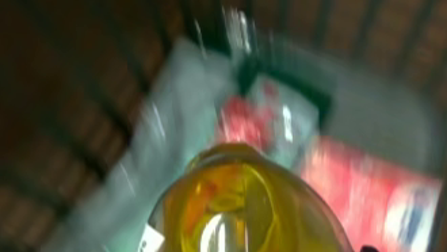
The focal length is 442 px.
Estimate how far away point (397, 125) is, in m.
0.361
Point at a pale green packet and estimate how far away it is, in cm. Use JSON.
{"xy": [142, 180], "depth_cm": 30.9}
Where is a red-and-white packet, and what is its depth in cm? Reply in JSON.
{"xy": [382, 198], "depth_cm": 22.2}
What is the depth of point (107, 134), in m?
0.316
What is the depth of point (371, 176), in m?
0.227
